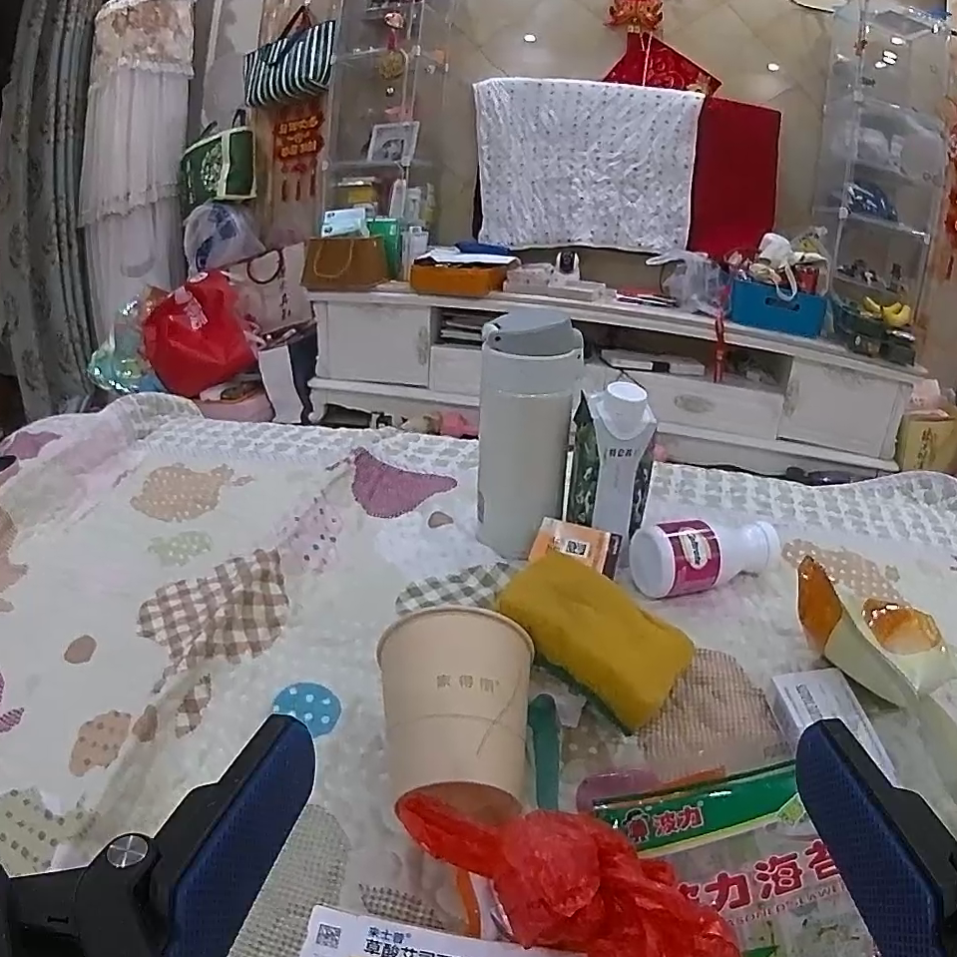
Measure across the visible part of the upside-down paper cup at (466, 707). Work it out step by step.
Actual span ≈ 6.2 cm
Edges: (383, 706), (527, 709)
Apparent span = √((527 - 383)² + (709 - 706)²) = 144 px
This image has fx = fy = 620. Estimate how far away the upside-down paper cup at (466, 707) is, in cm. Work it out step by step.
Distance = focal length · actual span / apparent span = 620 · 6.2 / 144 = 26.7 cm
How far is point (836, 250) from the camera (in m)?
1.560
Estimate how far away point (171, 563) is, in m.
0.398
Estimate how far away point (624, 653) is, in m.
0.305
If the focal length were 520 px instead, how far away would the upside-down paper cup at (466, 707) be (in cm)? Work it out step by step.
Distance = focal length · actual span / apparent span = 520 · 6.2 / 144 = 22.4 cm
